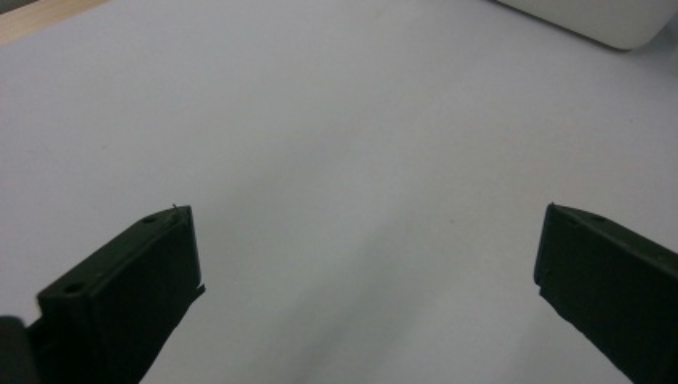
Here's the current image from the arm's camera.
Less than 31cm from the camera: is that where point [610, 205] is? yes
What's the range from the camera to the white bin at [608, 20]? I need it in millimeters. 264mm
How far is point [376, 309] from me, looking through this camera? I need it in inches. 7in
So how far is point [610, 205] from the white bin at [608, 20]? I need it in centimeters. 16cm
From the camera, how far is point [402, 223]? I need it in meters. 0.20m
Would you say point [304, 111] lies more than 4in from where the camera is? yes
